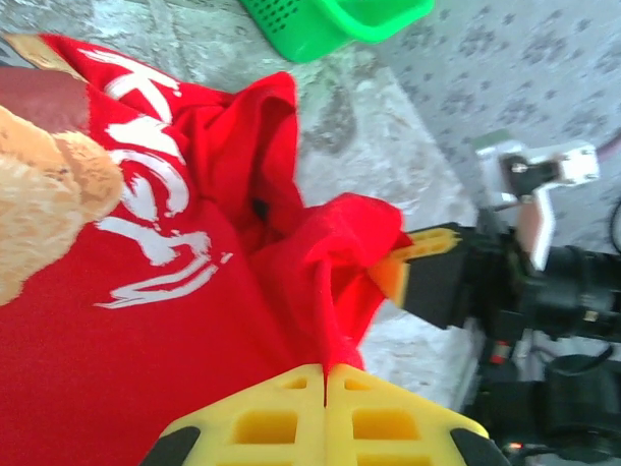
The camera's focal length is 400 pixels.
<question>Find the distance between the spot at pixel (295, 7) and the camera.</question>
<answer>36.1 cm</answer>
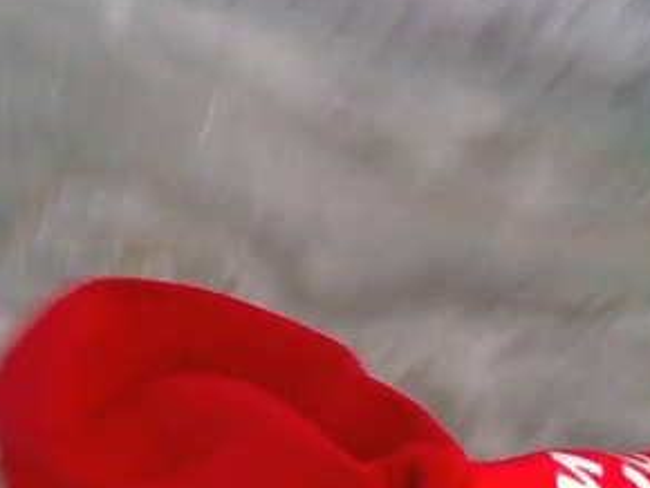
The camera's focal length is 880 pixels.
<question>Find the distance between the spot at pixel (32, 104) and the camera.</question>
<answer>35.8 cm</answer>
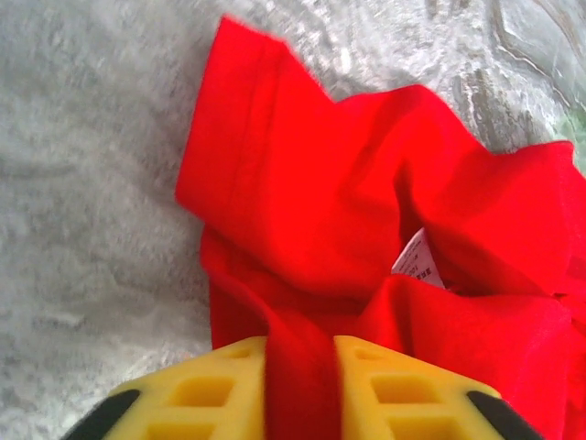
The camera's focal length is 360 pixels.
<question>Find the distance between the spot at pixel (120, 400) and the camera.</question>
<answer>6.2 cm</answer>
